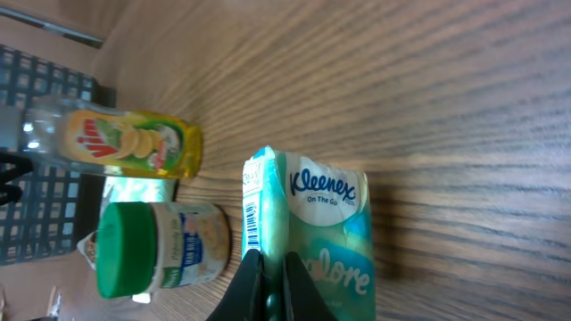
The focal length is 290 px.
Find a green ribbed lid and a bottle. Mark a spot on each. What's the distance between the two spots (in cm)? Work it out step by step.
Green ribbed lid: at (126, 248), depth: about 18.3 cm
Bottle: at (90, 138), depth: about 22.7 cm
Difference across the image: about 9.0 cm
Depth difference = 22.7 - 18.3 = 4.4 cm
Total distance = sqrt(difference across the image^2 + depth difference^2) = sqrt(9.0^2 + 4.4^2) = 10.0 cm
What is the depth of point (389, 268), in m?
0.141
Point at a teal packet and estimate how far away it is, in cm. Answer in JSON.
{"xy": [306, 201], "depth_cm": 10.5}
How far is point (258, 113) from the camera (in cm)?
23.3
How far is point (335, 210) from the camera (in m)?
0.111
